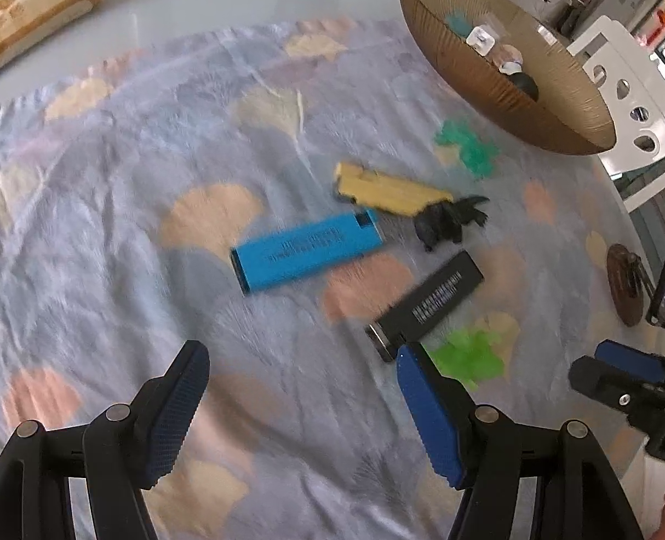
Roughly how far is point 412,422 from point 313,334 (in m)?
0.072

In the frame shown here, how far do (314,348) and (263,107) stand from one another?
154mm

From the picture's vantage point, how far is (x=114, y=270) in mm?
144

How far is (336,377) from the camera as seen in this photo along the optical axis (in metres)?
0.161

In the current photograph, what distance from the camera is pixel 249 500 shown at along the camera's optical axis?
0.424ft

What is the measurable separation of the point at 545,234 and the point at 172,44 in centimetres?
33.8

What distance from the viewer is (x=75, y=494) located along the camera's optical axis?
0.101 meters

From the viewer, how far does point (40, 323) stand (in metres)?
0.122

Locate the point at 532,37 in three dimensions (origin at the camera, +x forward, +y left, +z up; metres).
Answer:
(0.290, -0.260, 0.283)

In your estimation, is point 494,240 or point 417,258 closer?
point 417,258

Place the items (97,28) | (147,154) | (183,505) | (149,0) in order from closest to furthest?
(183,505) < (147,154) < (97,28) < (149,0)

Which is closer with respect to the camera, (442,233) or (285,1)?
(442,233)

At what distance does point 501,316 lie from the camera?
0.200 meters

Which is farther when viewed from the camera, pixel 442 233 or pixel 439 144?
pixel 439 144

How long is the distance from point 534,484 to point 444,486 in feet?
0.281

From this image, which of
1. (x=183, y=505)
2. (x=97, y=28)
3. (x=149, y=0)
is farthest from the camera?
(x=149, y=0)

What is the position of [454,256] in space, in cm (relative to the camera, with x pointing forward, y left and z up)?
(19.2, -7.3, 0.8)

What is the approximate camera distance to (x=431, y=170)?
0.726ft

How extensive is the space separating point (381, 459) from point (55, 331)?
179 millimetres

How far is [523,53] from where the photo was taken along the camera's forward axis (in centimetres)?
30.7

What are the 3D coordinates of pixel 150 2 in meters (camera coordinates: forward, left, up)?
(0.216, 0.171, 0.264)

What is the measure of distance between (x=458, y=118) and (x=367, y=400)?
23.1 cm

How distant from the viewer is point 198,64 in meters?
0.198
